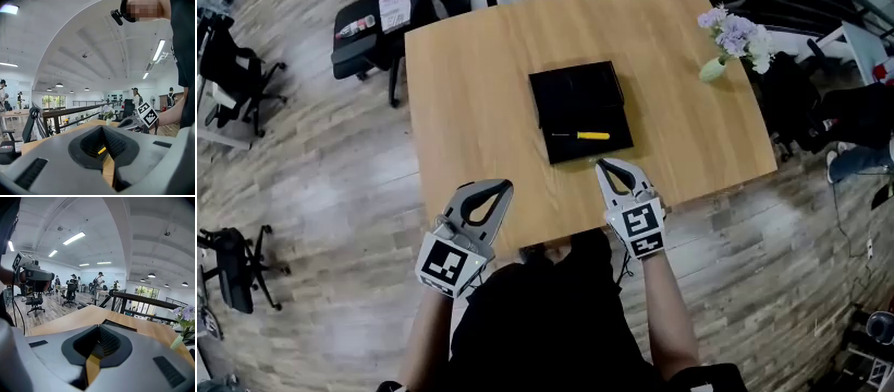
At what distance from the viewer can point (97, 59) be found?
3.276 meters

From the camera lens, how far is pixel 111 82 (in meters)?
5.647

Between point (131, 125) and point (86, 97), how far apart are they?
6.575 meters

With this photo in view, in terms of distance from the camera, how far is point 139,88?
446.7cm

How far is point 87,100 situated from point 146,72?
19.848ft

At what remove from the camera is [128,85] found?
4.960 metres

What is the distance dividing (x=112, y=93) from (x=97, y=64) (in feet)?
10.758

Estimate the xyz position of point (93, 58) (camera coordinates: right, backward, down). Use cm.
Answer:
(-27.8, -321.6, -242.1)

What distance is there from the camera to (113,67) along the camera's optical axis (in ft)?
13.401

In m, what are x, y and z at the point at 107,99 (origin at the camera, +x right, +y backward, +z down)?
(1.080, -6.104, 0.185)

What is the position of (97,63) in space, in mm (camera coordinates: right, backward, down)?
(-37, -3722, -2378)

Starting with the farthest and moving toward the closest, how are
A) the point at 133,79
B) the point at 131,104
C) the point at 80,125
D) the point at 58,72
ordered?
the point at 133,79 > the point at 58,72 > the point at 131,104 > the point at 80,125

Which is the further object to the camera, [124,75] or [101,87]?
[101,87]

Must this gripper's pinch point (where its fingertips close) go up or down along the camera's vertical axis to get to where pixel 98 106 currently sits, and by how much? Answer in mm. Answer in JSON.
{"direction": "down", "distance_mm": 185}

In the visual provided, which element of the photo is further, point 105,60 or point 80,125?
point 105,60

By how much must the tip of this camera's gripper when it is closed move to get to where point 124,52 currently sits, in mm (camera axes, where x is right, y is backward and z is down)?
(1240, -2097, -2267)

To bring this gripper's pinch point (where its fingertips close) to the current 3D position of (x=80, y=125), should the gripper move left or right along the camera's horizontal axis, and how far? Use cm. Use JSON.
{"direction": "left", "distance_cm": 28.3}

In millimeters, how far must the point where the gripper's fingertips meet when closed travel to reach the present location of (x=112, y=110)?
776

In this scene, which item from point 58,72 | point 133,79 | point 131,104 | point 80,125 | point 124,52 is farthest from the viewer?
point 133,79

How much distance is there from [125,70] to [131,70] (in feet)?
2.163

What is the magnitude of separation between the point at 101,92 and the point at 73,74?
3.299 metres

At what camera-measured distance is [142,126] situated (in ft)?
0.620

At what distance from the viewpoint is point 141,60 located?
262.7cm

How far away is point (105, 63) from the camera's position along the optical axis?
3478 millimetres

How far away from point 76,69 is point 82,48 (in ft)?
6.761

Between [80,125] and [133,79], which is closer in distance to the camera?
[80,125]

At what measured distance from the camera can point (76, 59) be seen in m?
3.134
